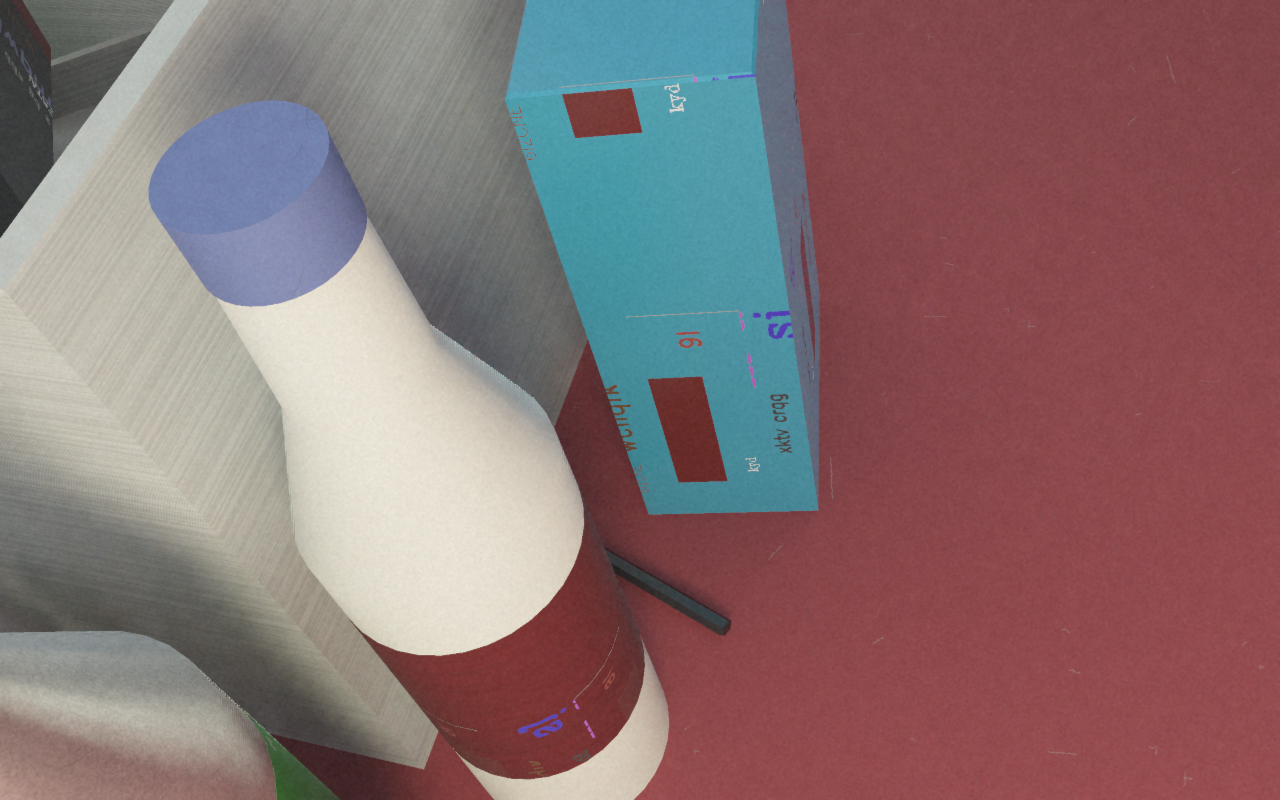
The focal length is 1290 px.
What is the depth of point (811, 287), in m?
0.42
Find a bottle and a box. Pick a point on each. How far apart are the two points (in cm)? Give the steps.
Bottle: at (417, 471), depth: about 24.4 cm
Box: at (683, 236), depth: about 31.6 cm
Gap across the image: about 7.5 cm
Depth gap = 31.6 - 24.4 = 7.2 cm
Straight-line distance = sqrt(gap across the image^2 + depth gap^2) = sqrt(7.5^2 + 7.2^2) = 10.4 cm
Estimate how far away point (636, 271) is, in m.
0.33
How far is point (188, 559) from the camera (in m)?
0.30
